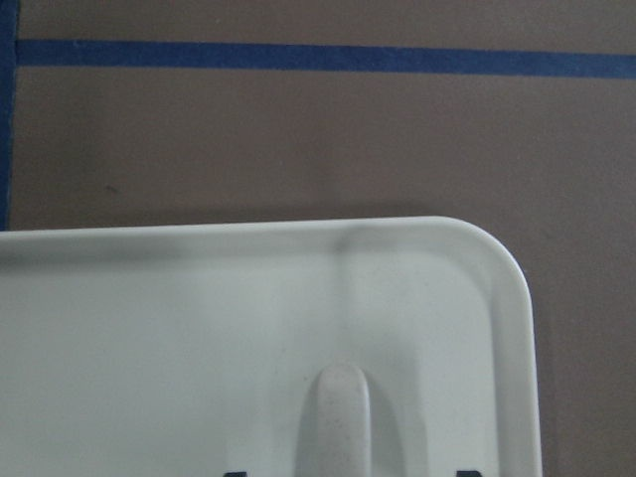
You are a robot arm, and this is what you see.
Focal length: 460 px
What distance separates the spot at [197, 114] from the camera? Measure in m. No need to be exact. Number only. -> 0.17
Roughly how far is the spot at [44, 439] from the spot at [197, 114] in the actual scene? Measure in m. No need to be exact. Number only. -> 0.12
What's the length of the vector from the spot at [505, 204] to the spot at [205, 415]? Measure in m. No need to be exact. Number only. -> 0.13
